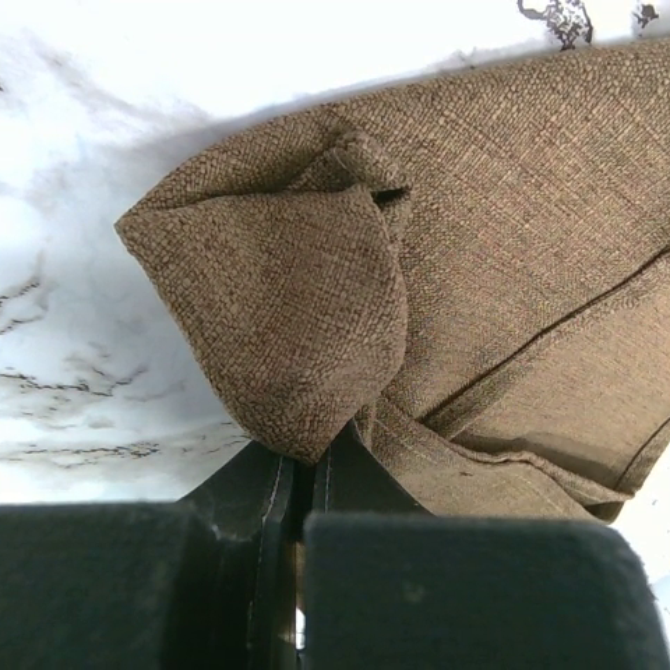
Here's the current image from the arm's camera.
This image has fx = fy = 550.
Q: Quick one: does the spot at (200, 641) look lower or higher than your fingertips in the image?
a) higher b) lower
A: b) lower
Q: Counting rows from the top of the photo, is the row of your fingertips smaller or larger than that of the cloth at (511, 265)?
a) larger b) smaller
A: a) larger
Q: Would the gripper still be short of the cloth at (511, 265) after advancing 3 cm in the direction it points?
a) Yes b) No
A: b) No
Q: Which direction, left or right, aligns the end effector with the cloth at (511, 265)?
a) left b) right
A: b) right
